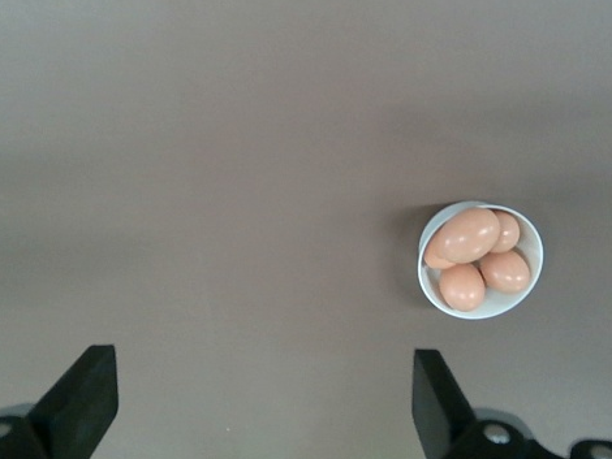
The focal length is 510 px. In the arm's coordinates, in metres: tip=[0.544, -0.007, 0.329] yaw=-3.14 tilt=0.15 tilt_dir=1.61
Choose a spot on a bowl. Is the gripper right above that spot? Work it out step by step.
Bowl: pixel (482, 311)
Going straight down, the gripper lands at: (285, 145)
Error right in the image ≈ 0.193 m
Error up in the image ≈ -0.165 m
Image right, in the arm's axes = (cos(yaw), sin(yaw)) = (cos(-3.14), sin(-3.14)) = (-1.000, -0.002)
Image up, in the arm's axes = (-sin(yaw), cos(yaw)) = (0.002, -1.000)
Move = error right × image right + error up × image up = 0.193 × (-1.000, -0.002) + (-0.165) × (0.002, -1.000) = (-0.193, 0.165) m
New position = tip + move = (0.544, -0.007) + (-0.193, 0.165) = (0.351, 0.158) m
Distance to move = √((-0.193)² + 0.165²) = 0.254 m
Lined up (within 0.02 m)? 0.254 ≥ 0.02, so no
